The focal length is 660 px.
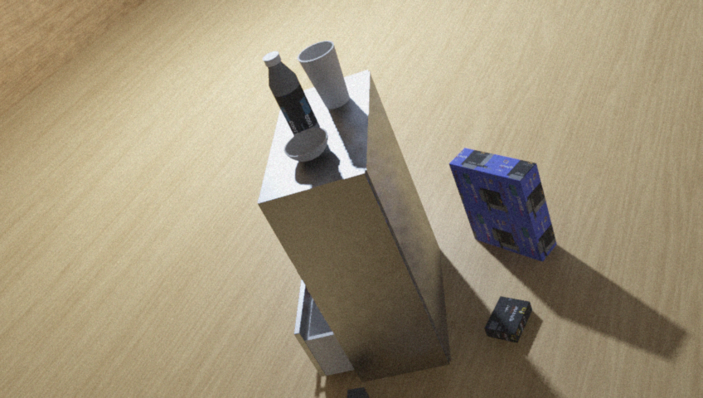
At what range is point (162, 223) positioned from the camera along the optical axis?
86.86 inches

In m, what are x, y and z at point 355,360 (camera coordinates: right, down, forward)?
(0.008, 0.329, 1.352)

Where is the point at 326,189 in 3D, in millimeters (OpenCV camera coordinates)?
(-41, -16, 1087)

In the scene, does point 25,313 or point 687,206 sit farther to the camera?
point 25,313

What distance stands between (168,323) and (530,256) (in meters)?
0.964

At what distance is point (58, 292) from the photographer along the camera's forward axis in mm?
2113

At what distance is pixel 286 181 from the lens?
1.132m

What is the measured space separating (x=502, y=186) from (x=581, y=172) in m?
0.368

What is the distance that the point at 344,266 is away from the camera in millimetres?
1192

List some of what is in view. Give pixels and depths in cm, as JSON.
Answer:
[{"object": "bowl", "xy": [307, 144], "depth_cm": 118.9}, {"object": "box", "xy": [508, 319], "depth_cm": 134.7}, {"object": "cup", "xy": [325, 73], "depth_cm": 121.9}, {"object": "bottle", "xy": [289, 94], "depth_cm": 116.5}]

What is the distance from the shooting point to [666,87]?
1785mm

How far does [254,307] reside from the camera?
5.603ft

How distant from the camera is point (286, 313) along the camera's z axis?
164.7 cm

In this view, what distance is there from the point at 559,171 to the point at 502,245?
0.953 feet

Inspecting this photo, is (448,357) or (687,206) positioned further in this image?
(687,206)

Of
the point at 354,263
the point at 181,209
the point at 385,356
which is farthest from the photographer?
the point at 181,209

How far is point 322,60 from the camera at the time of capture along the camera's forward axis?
3.945 feet

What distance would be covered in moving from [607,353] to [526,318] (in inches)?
6.82
